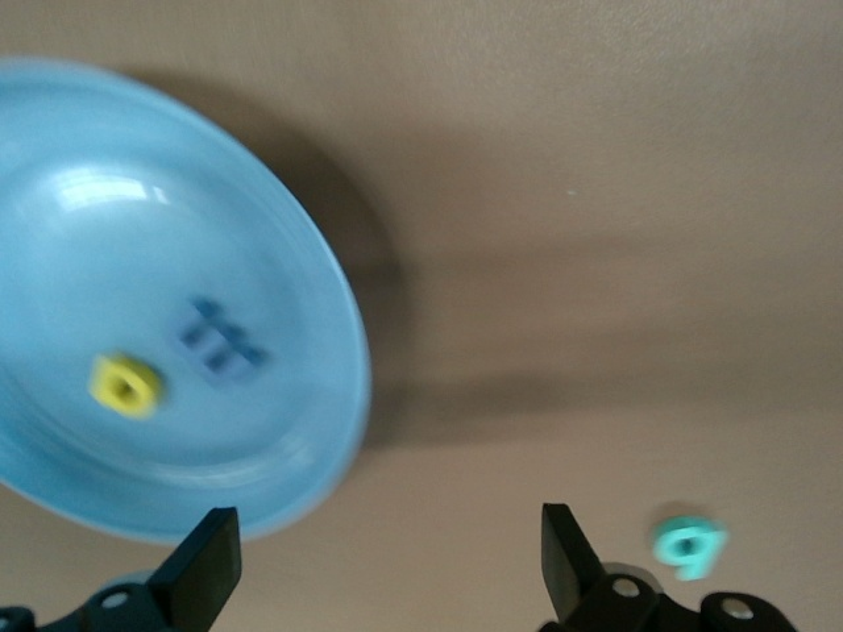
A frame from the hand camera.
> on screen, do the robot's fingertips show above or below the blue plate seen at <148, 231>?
below
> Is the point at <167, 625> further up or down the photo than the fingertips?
down
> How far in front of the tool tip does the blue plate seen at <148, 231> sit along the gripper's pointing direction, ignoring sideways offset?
4 centimeters
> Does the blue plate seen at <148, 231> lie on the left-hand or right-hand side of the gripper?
left
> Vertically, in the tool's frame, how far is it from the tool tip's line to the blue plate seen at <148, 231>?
up by 9 centimeters
